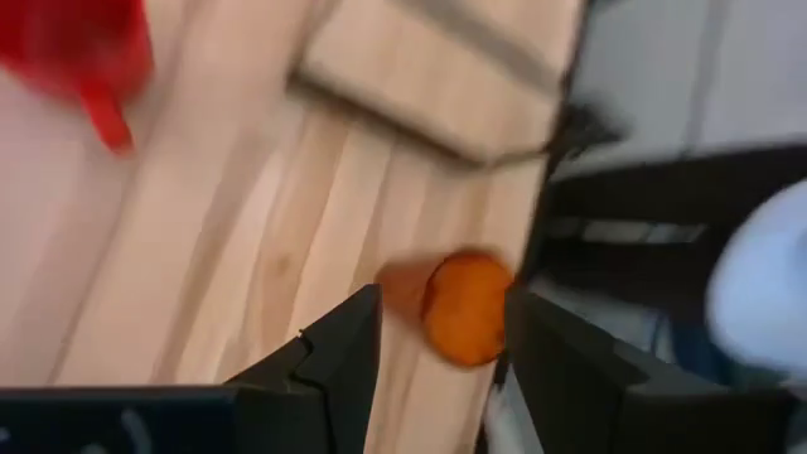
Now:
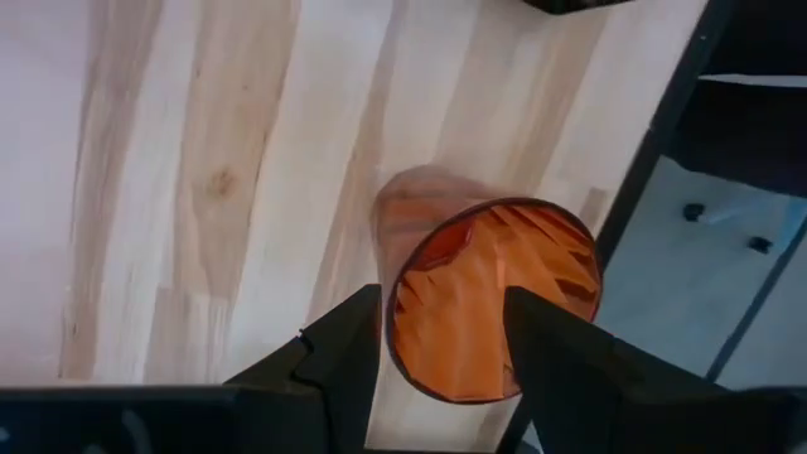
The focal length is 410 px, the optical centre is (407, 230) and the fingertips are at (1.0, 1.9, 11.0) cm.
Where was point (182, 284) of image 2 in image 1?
[245, 336]
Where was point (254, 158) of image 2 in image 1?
[303, 250]
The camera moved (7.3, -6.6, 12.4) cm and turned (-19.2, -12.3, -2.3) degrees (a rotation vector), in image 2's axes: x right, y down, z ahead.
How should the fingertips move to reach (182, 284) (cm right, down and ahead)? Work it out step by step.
Same point in image 1: (245, 336)
Lens distortion: small
With the camera's turn undone = (245, 336) rotated by (19.2, 12.3, 2.3) degrees = (342, 189)
Parallax in x = 342 - 182 = 160 px
Pixels from centre = 342 - 407 = -65 px
Depth = (focal length * move right - pixels from centre * move ahead) / parallax = (410 * 7.3 - (-65) * 12.4) / 160 = (2993 - (-806)) / 160 = 3799 / 160 = 23.7 cm
Right of the camera = (x - centre x) * depth / focal length = (182 - 407) * 23.7 / 410 = -13.0 cm
Down from the camera = (y - centre y) * depth / focal length = (284 - 230) * 23.7 / 410 = 3.1 cm
From the fingertips = (right, down, depth) - fingertips = (-13.0, 3.1, 23.7) - (1.0, 1.9, 11.0) = (-14.0, 1.2, 12.7) cm
Would closing now pinch that exact spot? no
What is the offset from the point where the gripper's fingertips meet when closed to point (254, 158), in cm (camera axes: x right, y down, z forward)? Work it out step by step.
Same point in image 1: (303, 250)
Lens distortion: small
With the camera's turn undone = (303, 250) rotated by (19.2, 12.3, 2.3) degrees = (394, 108)
Parallax in x = 394 - 254 = 140 px
Pixels from centre = 394 - 407 = -13 px
Depth = (focal length * move right - pixels from centre * move ahead) / parallax = (410 * 7.3 - (-13) * 12.4) / 140 = (2993 - (-161.2)) / 140 = 3154.2 / 140 = 22.5 cm
Right of the camera = (x - centre x) * depth / focal length = (254 - 407) * 22.5 / 410 = -8.4 cm
Down from the camera = (y - centre y) * depth / focal length = (158 - 230) * 22.5 / 410 = -4.0 cm
From the fingertips = (right, down, depth) - fingertips = (-8.4, -4.0, 22.5) - (1.0, 1.9, 11.0) = (-9.4, -5.9, 11.5) cm
Would closing now pinch that exact spot? no
